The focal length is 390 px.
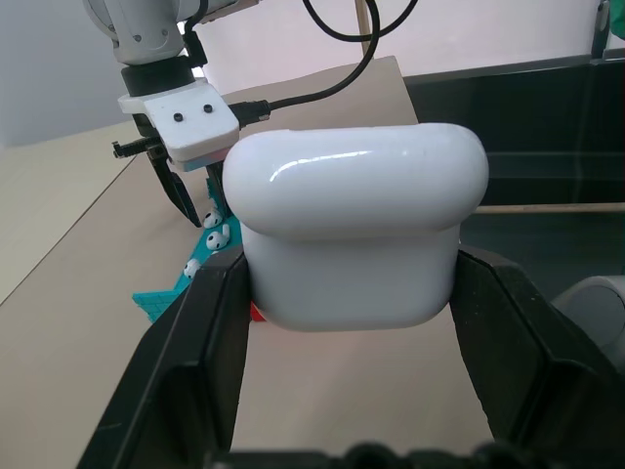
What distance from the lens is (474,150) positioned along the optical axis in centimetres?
7.1

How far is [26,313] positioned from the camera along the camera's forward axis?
304 mm

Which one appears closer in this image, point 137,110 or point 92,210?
point 137,110

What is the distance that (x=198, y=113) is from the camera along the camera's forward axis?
235mm

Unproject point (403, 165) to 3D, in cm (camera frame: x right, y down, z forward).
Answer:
(1.6, -1.3, 6.9)

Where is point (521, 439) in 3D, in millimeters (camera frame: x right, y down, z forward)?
(36, 35, 66)

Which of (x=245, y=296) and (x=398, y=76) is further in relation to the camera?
(x=398, y=76)

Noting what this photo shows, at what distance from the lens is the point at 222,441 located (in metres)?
0.07

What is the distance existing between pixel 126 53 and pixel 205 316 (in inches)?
9.61

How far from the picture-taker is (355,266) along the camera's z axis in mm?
85

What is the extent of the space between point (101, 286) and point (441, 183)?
0.31 m

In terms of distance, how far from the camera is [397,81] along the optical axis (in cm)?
50.9

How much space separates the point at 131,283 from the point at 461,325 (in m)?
0.28

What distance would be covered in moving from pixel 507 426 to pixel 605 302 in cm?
34.8

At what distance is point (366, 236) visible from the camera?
0.246ft

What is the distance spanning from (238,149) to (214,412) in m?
0.05

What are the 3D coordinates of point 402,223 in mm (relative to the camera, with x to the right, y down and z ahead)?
(17, -2, 72)

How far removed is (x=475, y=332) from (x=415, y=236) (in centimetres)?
2.4

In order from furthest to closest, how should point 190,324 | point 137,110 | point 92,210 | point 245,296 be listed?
point 92,210 > point 137,110 > point 245,296 > point 190,324

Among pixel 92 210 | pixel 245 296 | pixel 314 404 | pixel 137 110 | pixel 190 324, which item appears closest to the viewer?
pixel 190 324

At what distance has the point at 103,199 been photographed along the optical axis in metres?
0.45

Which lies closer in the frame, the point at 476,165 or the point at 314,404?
the point at 476,165

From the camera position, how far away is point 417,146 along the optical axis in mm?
70
